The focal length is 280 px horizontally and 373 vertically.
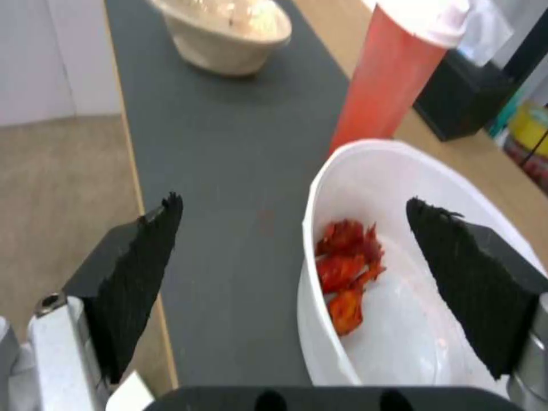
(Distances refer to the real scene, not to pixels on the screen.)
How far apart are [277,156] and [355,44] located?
1.228 feet

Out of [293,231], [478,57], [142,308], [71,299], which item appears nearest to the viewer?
[71,299]

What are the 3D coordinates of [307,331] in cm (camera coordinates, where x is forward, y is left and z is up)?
(22.0, -2.7, -7.6)

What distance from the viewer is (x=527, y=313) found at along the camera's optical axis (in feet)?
0.241

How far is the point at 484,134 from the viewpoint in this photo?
574 mm

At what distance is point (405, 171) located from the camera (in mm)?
293

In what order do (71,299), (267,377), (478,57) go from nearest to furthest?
1. (71,299)
2. (267,377)
3. (478,57)

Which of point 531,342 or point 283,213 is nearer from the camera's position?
point 531,342

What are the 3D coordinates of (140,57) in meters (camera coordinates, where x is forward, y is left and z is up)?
(0.428, 0.208, 0.173)

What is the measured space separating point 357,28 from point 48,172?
4.013 ft

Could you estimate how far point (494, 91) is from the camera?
1.551ft

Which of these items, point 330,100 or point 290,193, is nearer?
point 290,193

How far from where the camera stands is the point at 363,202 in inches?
12.09

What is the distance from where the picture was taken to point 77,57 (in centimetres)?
115.7

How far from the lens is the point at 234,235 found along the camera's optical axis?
31.2cm

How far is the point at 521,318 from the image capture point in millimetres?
74

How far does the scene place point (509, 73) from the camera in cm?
62.4

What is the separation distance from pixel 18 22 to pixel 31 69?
13.9 centimetres

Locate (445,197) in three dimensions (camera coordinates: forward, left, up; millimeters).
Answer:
(290, -181, 6)

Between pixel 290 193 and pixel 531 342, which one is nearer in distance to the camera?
pixel 531 342

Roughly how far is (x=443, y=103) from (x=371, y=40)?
1.054ft

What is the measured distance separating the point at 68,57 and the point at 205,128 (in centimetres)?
113.7

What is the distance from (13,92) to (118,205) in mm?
563
